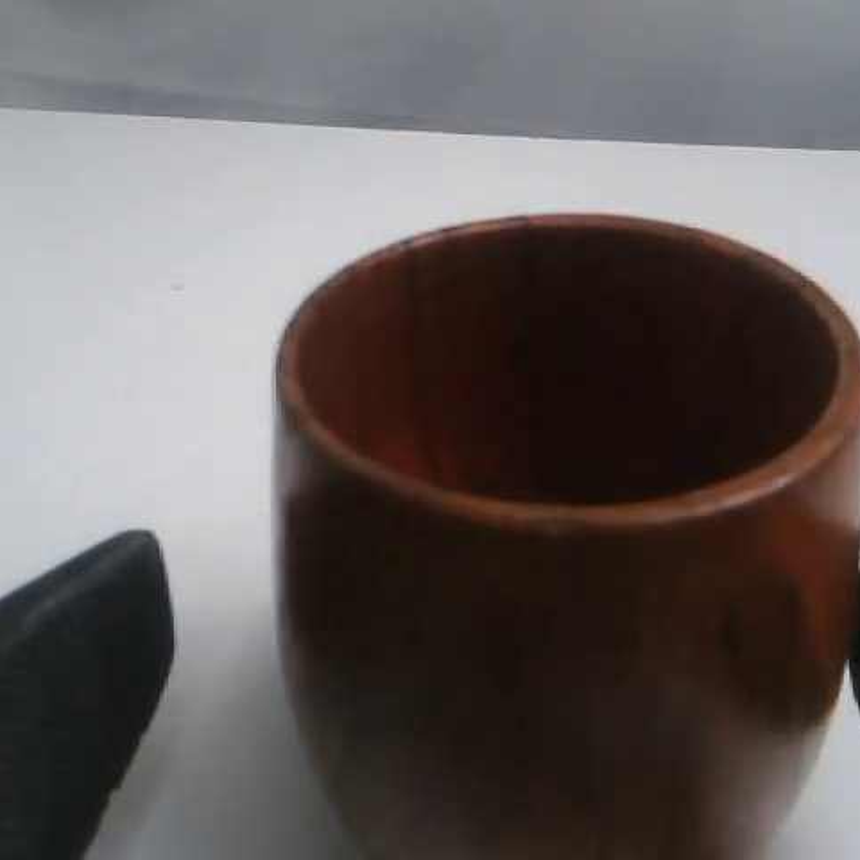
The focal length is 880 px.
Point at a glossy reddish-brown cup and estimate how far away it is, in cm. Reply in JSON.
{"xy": [574, 434], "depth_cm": 14.4}
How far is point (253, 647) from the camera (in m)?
0.166
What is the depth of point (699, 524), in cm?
7.6
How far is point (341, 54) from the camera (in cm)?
50.8
